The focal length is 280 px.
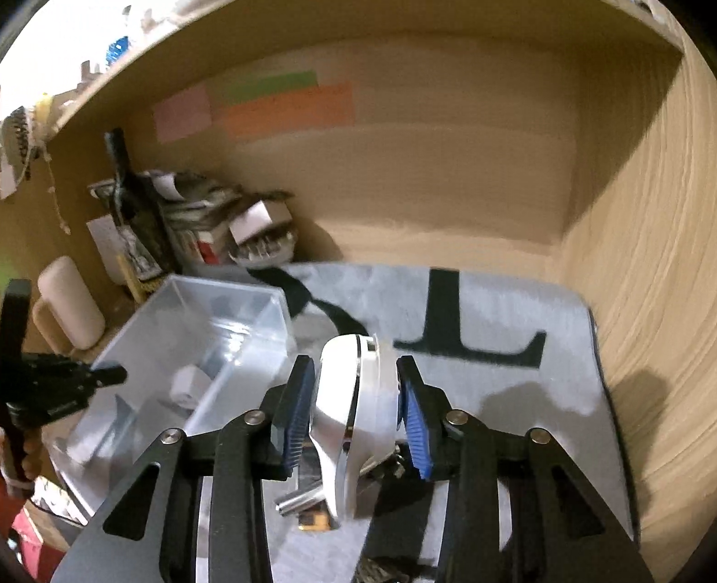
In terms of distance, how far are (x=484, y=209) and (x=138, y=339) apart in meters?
0.47

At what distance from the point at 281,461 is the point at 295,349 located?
23.6 cm

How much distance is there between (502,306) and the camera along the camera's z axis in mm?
314

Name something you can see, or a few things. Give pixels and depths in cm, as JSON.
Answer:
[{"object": "mat", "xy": [497, 404], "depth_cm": 22.3}, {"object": "bin", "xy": [186, 340], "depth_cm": 30.7}]

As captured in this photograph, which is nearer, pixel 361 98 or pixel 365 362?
pixel 365 362

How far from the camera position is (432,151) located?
0.34 m

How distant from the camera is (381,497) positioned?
0.17 meters

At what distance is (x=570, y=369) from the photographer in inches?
9.07

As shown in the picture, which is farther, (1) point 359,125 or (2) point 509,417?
(1) point 359,125

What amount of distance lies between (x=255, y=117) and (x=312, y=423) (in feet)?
1.39

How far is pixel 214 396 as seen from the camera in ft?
0.56

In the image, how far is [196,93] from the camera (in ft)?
1.07

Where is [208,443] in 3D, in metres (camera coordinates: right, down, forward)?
(-0.044, 0.045, 0.066)

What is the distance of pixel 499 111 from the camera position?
0.912ft

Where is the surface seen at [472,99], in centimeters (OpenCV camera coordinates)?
(14.6, -24.5, 27.9)

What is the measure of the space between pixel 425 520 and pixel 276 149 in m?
0.48

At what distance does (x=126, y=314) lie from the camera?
0.38 metres

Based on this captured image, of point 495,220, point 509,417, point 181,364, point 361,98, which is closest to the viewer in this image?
point 509,417
